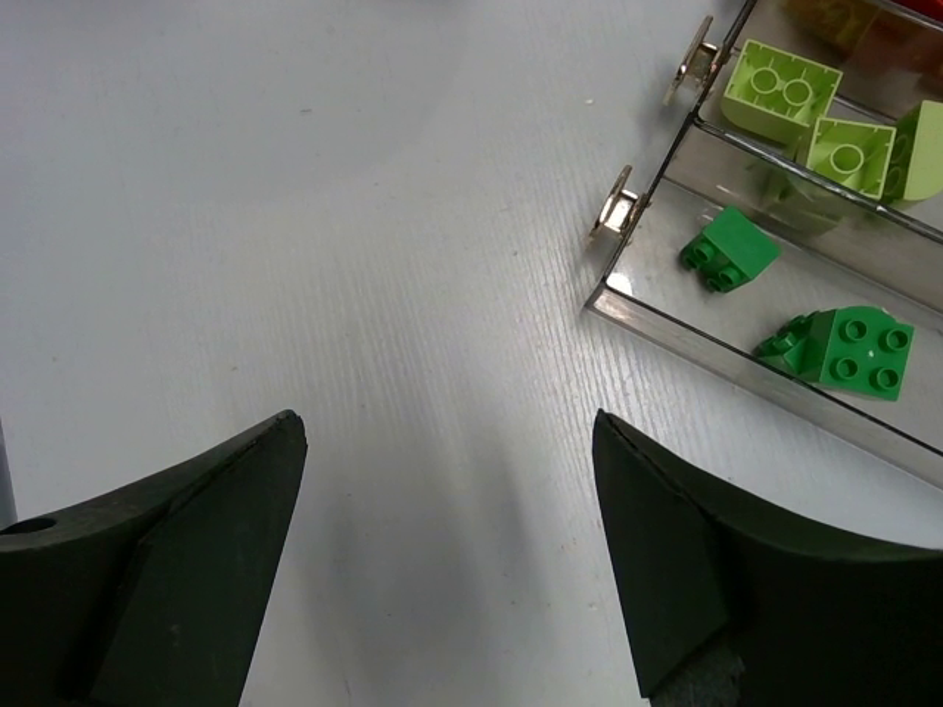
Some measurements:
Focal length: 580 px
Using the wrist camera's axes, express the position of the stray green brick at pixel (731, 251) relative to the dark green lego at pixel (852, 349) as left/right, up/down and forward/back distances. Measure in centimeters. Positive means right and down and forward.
[-3.8, -4.5, 2.6]

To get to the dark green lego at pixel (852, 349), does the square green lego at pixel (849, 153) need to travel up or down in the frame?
down

